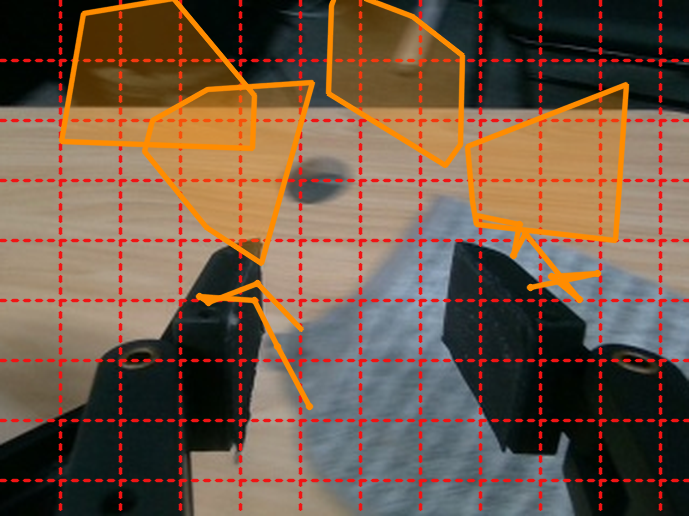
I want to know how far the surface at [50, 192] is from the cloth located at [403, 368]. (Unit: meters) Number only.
0.344
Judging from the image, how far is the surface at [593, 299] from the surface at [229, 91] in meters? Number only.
1.550
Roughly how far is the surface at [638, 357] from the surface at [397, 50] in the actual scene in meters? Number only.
1.652
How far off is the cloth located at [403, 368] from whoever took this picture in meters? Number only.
0.216
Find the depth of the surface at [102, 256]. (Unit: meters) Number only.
0.327
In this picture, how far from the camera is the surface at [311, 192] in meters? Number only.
0.336
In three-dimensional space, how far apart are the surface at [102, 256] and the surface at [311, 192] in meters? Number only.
0.159
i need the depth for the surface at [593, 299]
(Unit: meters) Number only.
0.226
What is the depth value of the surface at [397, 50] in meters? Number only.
1.559
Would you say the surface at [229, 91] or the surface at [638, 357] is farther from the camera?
surface at [229, 91]
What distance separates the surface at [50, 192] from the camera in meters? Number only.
0.384
